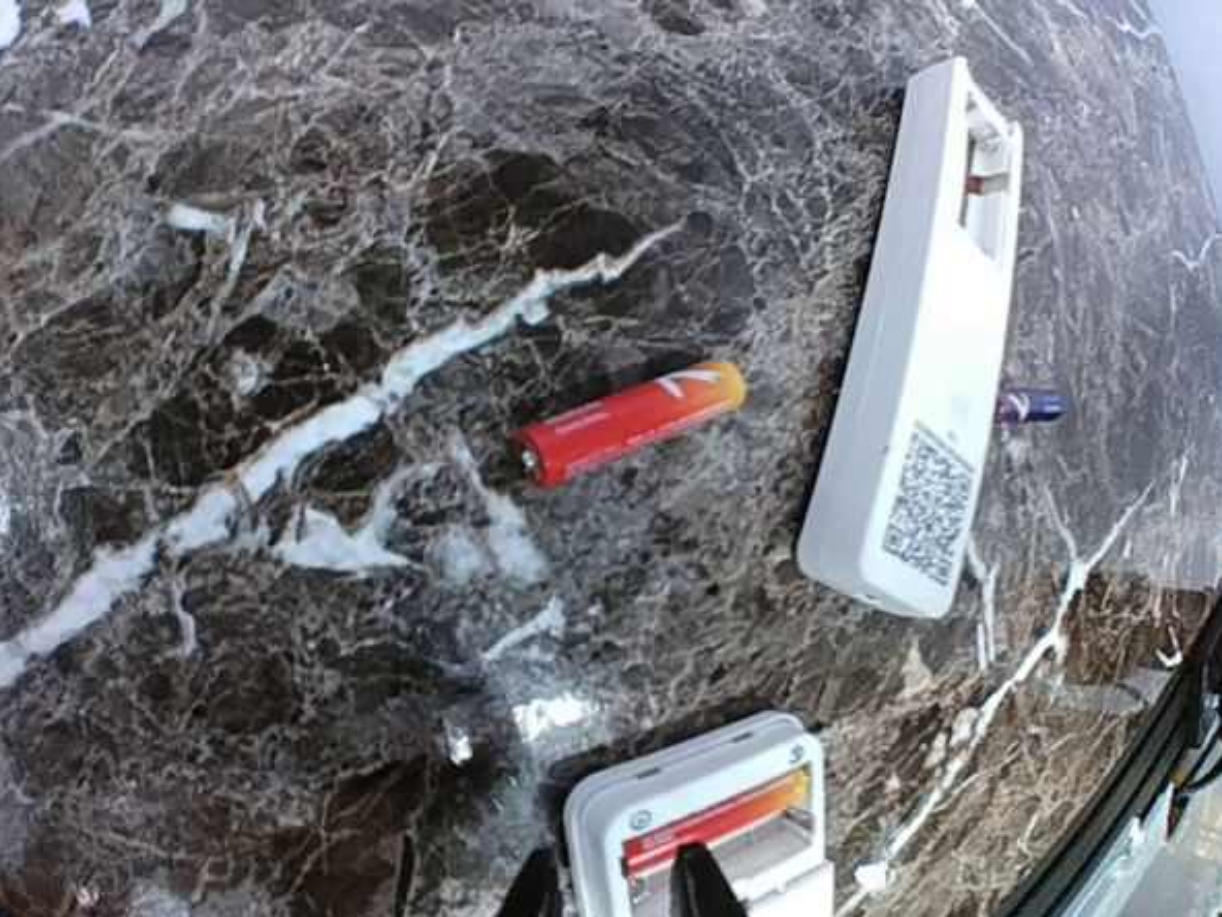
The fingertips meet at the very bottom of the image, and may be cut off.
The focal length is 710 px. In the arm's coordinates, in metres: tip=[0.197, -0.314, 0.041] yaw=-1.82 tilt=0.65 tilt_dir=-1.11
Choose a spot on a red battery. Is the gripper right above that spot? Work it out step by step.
Red battery: at (601, 432)
Spot straight below the gripper: (534, 800)
Offset right in the picture ≈ 0.010 m
Offset up in the picture ≈ 0.065 m
Picture right, in the arm's axes = (cos(yaw), sin(yaw)) = (cos(-1.82), sin(-1.82)) = (-0.247, -0.969)
Picture up, in the arm's axes = (-sin(yaw), cos(yaw)) = (0.969, -0.247)
Move = offset right * picture right + offset up * picture up = 0.010 * (-0.247, -0.969) + 0.065 * (0.969, -0.247) = (0.061, -0.026) m
Target = tip + move = (0.197, -0.314) + (0.061, -0.026) = (0.258, -0.340) m
Length of the move = sqrt(0.061^2 + (-0.026)^2) = 0.066 m
Lined up (within 0.02 m)? 0.066 >= 0.02, so no
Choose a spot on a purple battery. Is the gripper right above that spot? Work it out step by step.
Purple battery: at (1018, 403)
Spot straight below the gripper: (534, 800)
Offset right in the picture ≈ 0.142 m
Offset up in the picture ≈ 0.077 m
Picture right, in the arm's axes = (cos(yaw), sin(yaw)) = (cos(-1.82), sin(-1.82)) = (-0.247, -0.969)
Picture up, in the arm's axes = (-sin(yaw), cos(yaw)) = (0.969, -0.247)
Move = offset right * picture right + offset up * picture up = 0.142 * (-0.247, -0.969) + 0.077 * (0.969, -0.247) = (0.040, -0.157) m
Target = tip + move = (0.197, -0.314) + (0.040, -0.157) = (0.237, -0.471) m
Length of the move = sqrt(0.040^2 + (-0.157)^2) = 0.162 m
Lined up (within 0.02 m)? 0.162 >= 0.02, so no
